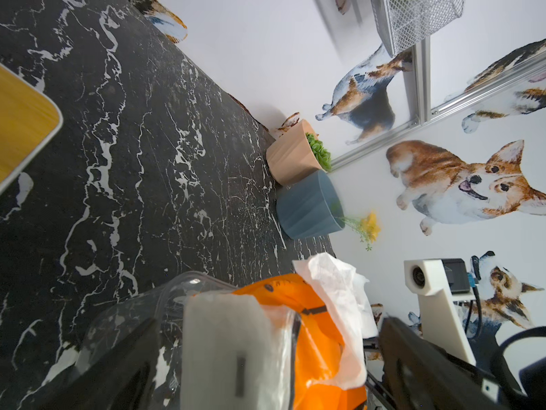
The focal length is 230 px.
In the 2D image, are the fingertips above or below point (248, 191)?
The fingertips appear below point (248, 191) in the 2D image.
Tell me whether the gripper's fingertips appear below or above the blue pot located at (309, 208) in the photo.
In the photo, the gripper's fingertips are below the blue pot located at (309, 208).
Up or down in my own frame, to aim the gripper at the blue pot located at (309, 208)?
You'd move down.
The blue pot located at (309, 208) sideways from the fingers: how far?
About 7.3 cm right.
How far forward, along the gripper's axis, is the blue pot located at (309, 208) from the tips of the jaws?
Approx. 35.2 cm.
